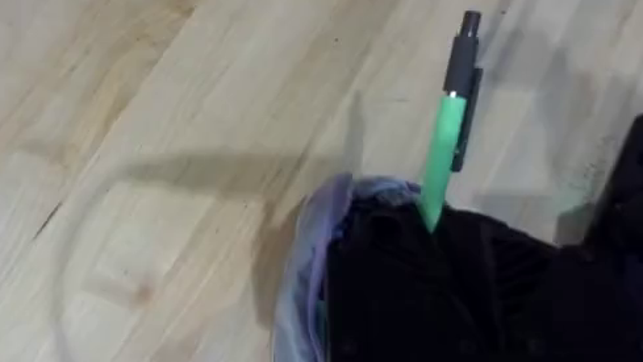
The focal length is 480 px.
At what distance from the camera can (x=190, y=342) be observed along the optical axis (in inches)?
13.52

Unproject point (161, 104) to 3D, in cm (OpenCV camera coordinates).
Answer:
(-12.2, -5.8, 36.4)

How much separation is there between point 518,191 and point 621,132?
123 mm

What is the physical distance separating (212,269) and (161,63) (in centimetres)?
16.2

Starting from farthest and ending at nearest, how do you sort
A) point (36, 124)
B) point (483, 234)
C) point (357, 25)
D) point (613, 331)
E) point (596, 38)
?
point (596, 38)
point (357, 25)
point (36, 124)
point (483, 234)
point (613, 331)

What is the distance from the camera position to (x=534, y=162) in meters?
0.42

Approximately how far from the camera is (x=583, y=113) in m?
0.44

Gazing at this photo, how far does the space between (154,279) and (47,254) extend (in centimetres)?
7.4

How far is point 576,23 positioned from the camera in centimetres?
45.2

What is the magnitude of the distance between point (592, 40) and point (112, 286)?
0.47m

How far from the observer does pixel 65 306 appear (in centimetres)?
33.1

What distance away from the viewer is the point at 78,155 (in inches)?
13.66

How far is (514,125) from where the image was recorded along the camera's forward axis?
16.64 inches

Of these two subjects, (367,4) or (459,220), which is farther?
(367,4)

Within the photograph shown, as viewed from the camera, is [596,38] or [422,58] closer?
[422,58]

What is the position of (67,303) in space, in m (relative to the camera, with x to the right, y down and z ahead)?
(-0.177, 0.085, 0.331)

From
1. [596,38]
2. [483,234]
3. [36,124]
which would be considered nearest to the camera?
[483,234]

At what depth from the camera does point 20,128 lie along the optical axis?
342 mm

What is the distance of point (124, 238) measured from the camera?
0.34 metres

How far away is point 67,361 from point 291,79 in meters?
0.26

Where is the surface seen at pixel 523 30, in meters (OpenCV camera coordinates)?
(0.185, -0.137, 0.439)

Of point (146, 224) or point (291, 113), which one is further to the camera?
point (291, 113)

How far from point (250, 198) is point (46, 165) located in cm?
14.7
